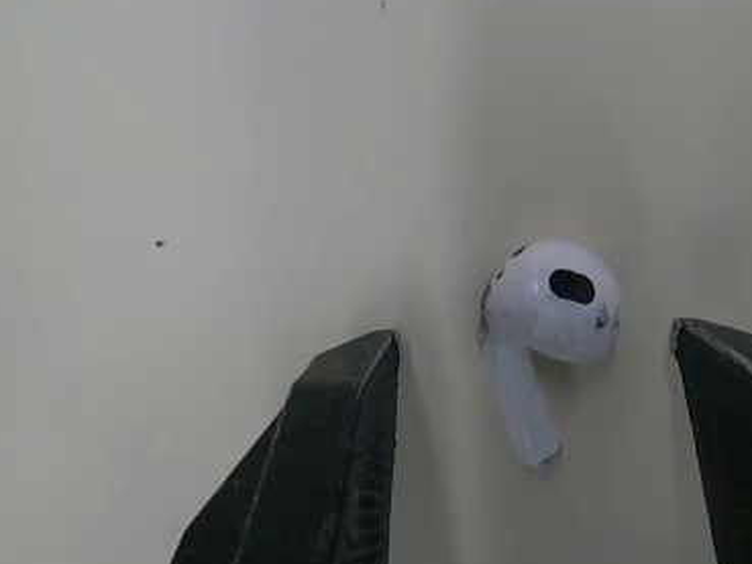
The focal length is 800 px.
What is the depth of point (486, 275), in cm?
10.2
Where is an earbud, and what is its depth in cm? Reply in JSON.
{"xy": [551, 300], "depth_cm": 9.8}
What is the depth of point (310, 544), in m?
0.063
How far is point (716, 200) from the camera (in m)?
0.103
